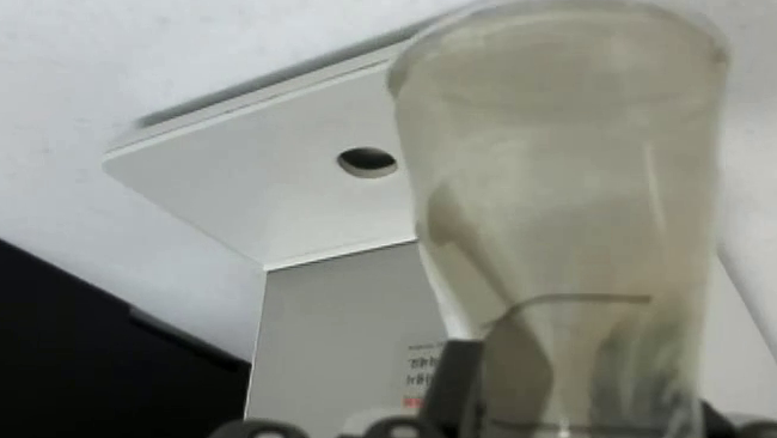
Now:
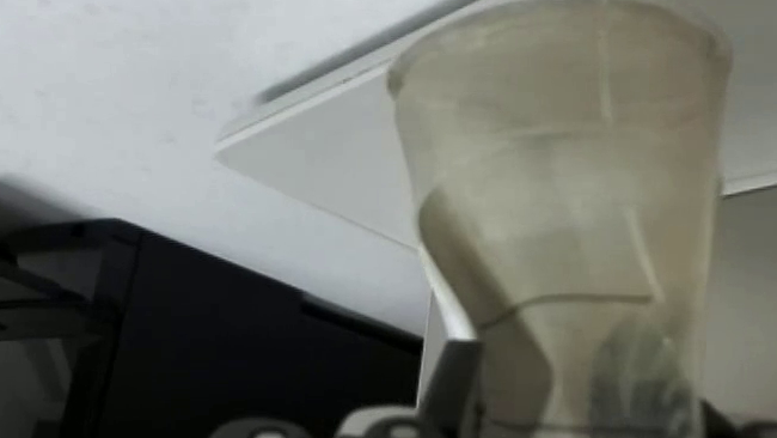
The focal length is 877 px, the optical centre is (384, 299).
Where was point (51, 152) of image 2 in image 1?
out of view
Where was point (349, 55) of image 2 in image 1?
[223, 94]
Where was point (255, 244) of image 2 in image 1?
[97, 256]
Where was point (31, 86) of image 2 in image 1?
out of view
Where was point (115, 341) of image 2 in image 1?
out of view
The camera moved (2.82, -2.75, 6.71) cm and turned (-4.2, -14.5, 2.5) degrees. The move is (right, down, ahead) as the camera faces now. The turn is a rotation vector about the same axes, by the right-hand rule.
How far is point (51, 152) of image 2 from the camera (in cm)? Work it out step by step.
Match in image 1: out of view, so can't triangulate
Depth by eye ≈ 33.6 cm
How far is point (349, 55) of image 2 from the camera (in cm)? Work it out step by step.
Match in image 1: (223, 94)
Lens distortion: small
With the camera's turn undone = (223, 94) rotated by (4.2, 14.5, -2.5) degrees = (436, 31)
Parallax in x = 436 - 349 = 87 px
Pixels from centre = 436 - 384 = 52 px
Depth = (focal length × move right - pixels from centre × move ahead) / parallax = (877 × 2.82 - 52 × 6.71) / 87 = (2473.14 - 348.92) / 87 = 2124.22 / 87 = 24.4 cm
